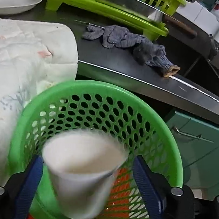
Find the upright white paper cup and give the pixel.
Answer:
(83,174)

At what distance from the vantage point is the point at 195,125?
43.8 centimetres

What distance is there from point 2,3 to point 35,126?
1.258 feet

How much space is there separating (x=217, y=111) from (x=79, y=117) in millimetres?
384

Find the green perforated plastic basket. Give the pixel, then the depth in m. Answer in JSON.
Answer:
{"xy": [165, 135], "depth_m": 0.302}

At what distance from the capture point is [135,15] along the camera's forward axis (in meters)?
0.411

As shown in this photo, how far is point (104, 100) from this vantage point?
32.4cm

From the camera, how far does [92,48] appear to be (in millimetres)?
323

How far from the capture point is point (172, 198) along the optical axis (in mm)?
71

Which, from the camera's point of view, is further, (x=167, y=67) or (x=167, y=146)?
(x=167, y=67)

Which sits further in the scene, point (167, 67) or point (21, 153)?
point (167, 67)

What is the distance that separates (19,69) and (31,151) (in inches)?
5.08

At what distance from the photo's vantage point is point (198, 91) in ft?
1.393

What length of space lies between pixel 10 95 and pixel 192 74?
88.8 centimetres

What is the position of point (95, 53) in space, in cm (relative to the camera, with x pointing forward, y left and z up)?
(31.5, 2.5, 10.9)

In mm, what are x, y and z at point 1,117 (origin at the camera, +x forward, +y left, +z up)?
(150, 113, -7)

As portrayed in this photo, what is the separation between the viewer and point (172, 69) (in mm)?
377

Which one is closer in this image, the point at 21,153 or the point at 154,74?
the point at 21,153

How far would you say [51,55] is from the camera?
243 millimetres
